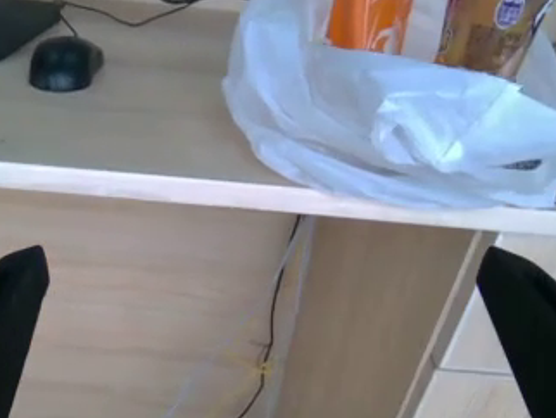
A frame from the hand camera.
Should a rope on the bag at [401, 130] be pulled rightwards to centre it in the frame? Format: JSON
=> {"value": "no"}
Which direction of camera yaw, left or right, would bring the mouse closer to the middle of the image? Format: JSON
=> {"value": "left"}
If the camera panned right, would the bag at [401, 130]'s distance from the centre of the view grow? Format: JSON
=> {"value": "no"}
